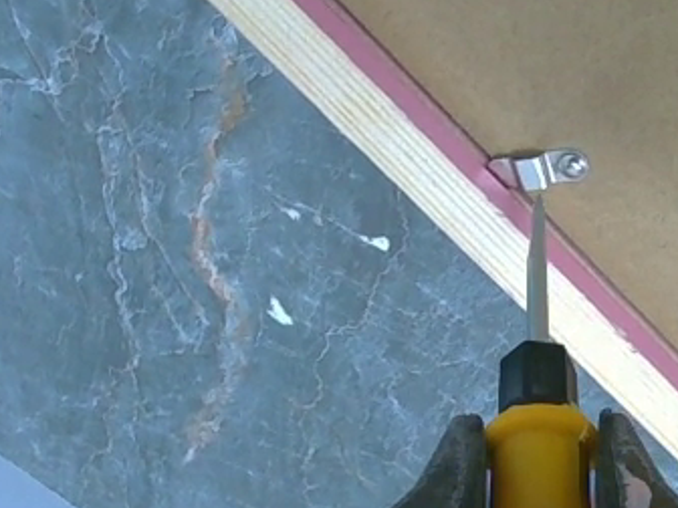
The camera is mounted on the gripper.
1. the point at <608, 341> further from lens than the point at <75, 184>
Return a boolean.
False
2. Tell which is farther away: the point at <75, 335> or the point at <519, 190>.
The point at <75, 335>
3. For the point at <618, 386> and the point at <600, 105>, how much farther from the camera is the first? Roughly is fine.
Approximately 3 centimetres
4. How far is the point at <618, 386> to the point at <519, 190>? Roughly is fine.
Approximately 6 centimetres
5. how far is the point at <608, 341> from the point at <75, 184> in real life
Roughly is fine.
Approximately 16 centimetres
